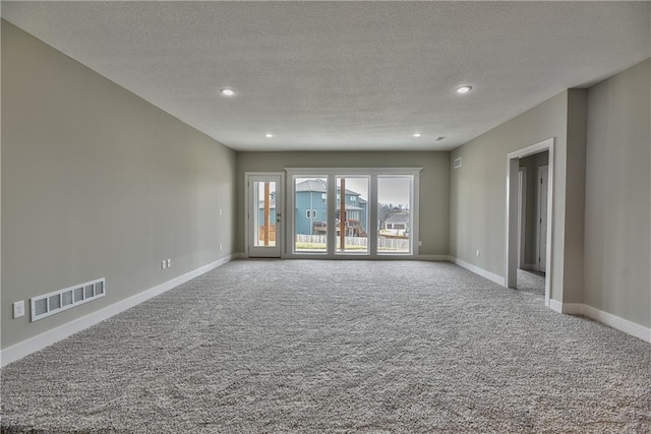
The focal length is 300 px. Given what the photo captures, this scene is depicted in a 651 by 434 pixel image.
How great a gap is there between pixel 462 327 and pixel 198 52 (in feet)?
11.4

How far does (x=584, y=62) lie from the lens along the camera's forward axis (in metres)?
2.72

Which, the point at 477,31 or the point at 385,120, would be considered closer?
the point at 477,31

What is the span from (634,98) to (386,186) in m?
4.49

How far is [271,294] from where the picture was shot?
13.4 ft

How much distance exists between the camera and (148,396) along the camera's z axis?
5.95ft

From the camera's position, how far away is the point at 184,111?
13.6ft

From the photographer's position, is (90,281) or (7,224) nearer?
(7,224)

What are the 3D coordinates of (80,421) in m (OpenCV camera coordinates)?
(-1.30, 1.09, 1.61)

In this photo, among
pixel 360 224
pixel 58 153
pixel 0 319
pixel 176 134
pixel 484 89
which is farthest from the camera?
pixel 360 224

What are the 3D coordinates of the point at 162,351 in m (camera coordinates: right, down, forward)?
(-1.30, 1.07, 2.41)

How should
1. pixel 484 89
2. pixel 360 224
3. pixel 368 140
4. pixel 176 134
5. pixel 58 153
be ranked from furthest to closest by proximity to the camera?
pixel 360 224 > pixel 368 140 > pixel 176 134 > pixel 484 89 > pixel 58 153

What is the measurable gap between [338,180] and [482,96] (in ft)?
12.6

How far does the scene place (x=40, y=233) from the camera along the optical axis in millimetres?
2443

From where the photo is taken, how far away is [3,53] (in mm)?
2166

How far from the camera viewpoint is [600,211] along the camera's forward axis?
3145 millimetres

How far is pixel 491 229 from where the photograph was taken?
16.4 feet

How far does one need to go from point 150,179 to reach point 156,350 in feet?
7.48

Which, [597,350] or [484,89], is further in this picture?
[484,89]

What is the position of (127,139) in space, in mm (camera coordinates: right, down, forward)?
(-2261, -884, 3455)

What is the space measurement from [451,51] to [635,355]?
2.85 m

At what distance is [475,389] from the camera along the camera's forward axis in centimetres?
192

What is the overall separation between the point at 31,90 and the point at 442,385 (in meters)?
3.72
